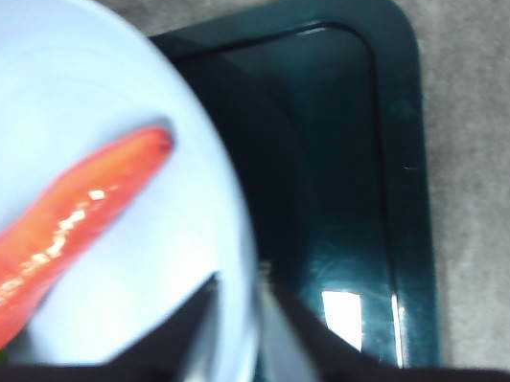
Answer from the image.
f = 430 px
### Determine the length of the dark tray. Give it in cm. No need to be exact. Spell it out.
Thirteen centimetres

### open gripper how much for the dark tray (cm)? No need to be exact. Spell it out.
Seven centimetres

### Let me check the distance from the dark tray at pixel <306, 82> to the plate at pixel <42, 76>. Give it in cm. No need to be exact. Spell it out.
Eleven centimetres

